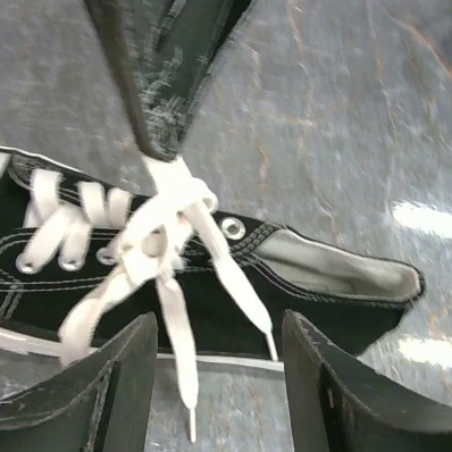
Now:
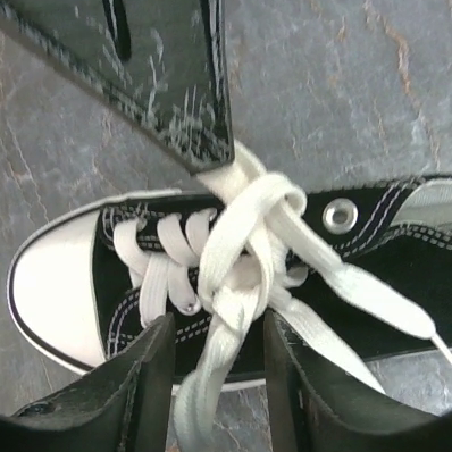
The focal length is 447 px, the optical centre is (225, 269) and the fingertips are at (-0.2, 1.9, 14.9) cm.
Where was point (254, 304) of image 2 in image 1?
[154, 269]
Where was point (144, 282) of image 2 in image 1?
[45, 225]
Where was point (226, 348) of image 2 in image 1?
[120, 293]
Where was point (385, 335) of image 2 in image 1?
[224, 335]
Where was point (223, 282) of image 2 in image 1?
[139, 242]
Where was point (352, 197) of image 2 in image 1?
[242, 220]
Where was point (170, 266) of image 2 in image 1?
[78, 220]
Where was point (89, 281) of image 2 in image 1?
out of view
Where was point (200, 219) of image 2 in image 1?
[122, 193]
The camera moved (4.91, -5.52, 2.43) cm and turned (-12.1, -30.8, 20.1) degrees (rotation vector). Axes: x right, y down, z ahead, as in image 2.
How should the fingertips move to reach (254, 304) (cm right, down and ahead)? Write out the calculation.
Match in image 1: (154, 269)
Lens distortion: small
With the camera's turn undone = (154, 269) rotated by (12.1, 30.8, -20.1) degrees = (387, 151)
Parallax in y = 151 − 304 = -153 px
Pixels from centre = 151 − 269 = -118 px
Depth = (focal length × move down − pixels from centre × move ahead) ÷ parallax = (447 × (-5.52) − (-118) × 2.43) ÷ (-153) = (-2467.44 − (-286.74)) ÷ (-153) = -2180.7 ÷ (-153) = 14.3 cm
Right of the camera = (x − centre x) × depth ÷ focal length = (254 − 225) × 14.3 ÷ 447 = 0.9 cm
Down from the camera = (y − centre y) × depth ÷ focal length = (304 − 269) × 14.3 ÷ 447 = 1.1 cm
From the fingertips = (right, down, depth) − fingertips = (0.9, 1.1, 14.3) − (-0.2, 1.9, 14.9) = (1.1, -0.8, -0.6) cm
Between the fingers? maybe
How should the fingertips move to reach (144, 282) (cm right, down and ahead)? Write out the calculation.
Match in image 1: (45, 225)
Lens distortion: small
With the camera's turn undone = (45, 225) rotated by (12.1, 30.8, -20.1) degrees = (269, 154)
Parallax in y = 154 − 282 = -128 px
Pixels from centre = 154 − 269 = -115 px
Depth = (focal length × move down − pixels from centre × move ahead) ÷ parallax = (447 × (-5.52) − (-115) × 2.43) ÷ (-128) = (-2467.44 − (-279.45)) ÷ (-128) = -2187.99 ÷ (-128) = 17.1 cm
Right of the camera = (x − centre x) × depth ÷ focal length = (144 − 225) × 17.1 ÷ 447 = -3.1 cm
Down from the camera = (y − centre y) × depth ÷ focal length = (282 − 269) × 17.1 ÷ 447 = 0.5 cm
From the fingertips = (right, down, depth) − fingertips = (-3.1, 0.5, 17.1) − (-0.2, 1.9, 14.9) = (-2.9, -1.4, 2.2) cm
Between the fingers? no
